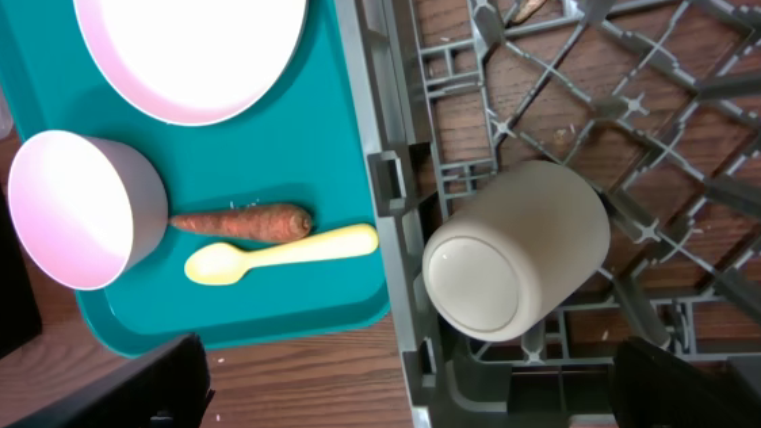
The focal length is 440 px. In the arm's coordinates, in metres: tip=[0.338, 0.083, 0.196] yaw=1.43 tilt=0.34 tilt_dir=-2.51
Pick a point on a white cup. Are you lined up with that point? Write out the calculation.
White cup: pixel (515, 251)
Where the gripper would land: (461, 241)
Error right in the picture: about 0.022 m
Error up in the picture: about 0.000 m
Picture right, in the arm's axes = (cos(yaw), sin(yaw)) = (cos(1.43), sin(1.43)) = (0.140, 0.990)
Picture up, in the arm's axes = (-sin(yaw), cos(yaw)) = (-0.990, 0.140)
Move = error right * picture right + error up * picture up = 0.022 * (0.140, 0.990) + 0.000 * (-0.990, 0.140) = (0.003, 0.022) m
Goal = tip + move = (0.338, 0.083) + (0.003, 0.022) = (0.341, 0.105) m
Length of the move = sqrt(0.003^2 + 0.022^2) = 0.022 m
Lined up (within 0.02 m)? 0.022 >= 0.02, so no
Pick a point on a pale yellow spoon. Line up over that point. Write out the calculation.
Pale yellow spoon: pixel (220, 262)
Where the gripper would land: (461, 241)
Error right in the picture: about -0.194 m
Error up in the picture: about -0.060 m
Picture right, in the arm's axes = (cos(yaw), sin(yaw)) = (cos(1.43), sin(1.43)) = (0.140, 0.990)
Picture up, in the arm's axes = (-sin(yaw), cos(yaw)) = (-0.990, 0.140)
Move = error right * picture right + error up * picture up = -0.194 * (0.140, 0.990) + (-0.060) * (-0.990, 0.140) = (0.032, -0.200) m
Goal = tip + move = (0.338, 0.083) + (0.032, -0.200) = (0.370, -0.117) m
Length of the move = sqrt(0.032^2 + (-0.200)^2) = 0.203 m
Lined up already (within 0.02 m)? 0.203 >= 0.02, so no
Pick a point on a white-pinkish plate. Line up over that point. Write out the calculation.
White-pinkish plate: pixel (190, 18)
Where the gripper would land: (461, 241)
Error right in the picture: about -0.213 m
Error up in the picture: about 0.118 m
Picture right, in the arm's axes = (cos(yaw), sin(yaw)) = (cos(1.43), sin(1.43)) = (0.140, 0.990)
Picture up, in the arm's axes = (-sin(yaw), cos(yaw)) = (-0.990, 0.140)
Move = error right * picture right + error up * picture up = -0.213 * (0.140, 0.990) + 0.118 * (-0.990, 0.140) = (-0.147, -0.194) m
Goal = tip + move = (0.338, 0.083) + (-0.147, -0.194) = (0.191, -0.111) m
Length of the move = sqrt((-0.147)^2 + (-0.194)^2) = 0.243 m
Lined up already (within 0.02 m)? 0.243 >= 0.02, so no
